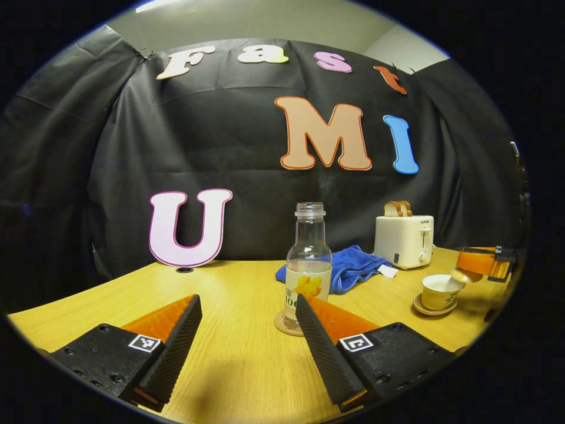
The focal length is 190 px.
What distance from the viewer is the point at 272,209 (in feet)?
2.397

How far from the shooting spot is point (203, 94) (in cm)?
65.8

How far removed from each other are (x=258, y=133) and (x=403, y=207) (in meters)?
0.634

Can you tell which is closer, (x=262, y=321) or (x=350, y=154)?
(x=262, y=321)

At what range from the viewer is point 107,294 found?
24.2 centimetres

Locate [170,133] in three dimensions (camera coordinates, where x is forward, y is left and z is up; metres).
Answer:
(0.673, 0.487, 0.410)

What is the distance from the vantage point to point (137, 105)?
60.2 centimetres

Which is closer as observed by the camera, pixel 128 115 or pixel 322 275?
pixel 322 275

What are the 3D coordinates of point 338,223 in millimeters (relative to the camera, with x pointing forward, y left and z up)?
(761, -235, -52)

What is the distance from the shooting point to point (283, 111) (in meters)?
0.678

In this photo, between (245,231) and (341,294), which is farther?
(245,231)

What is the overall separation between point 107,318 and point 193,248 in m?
0.475

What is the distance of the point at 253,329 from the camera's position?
22.9 centimetres

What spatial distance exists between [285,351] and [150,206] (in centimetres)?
78.1

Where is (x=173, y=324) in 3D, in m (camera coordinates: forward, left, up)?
(0.082, 0.063, -0.080)

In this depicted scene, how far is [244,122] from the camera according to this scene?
682 millimetres

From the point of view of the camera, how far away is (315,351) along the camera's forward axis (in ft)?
0.284

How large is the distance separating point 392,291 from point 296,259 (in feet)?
0.939

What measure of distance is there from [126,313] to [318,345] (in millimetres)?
332

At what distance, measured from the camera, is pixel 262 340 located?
20.0cm

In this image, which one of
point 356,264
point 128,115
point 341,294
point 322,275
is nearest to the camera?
point 322,275

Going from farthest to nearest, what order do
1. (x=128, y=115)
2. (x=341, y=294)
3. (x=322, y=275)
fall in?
(x=128, y=115) → (x=341, y=294) → (x=322, y=275)

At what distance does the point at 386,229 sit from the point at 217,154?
0.737 metres
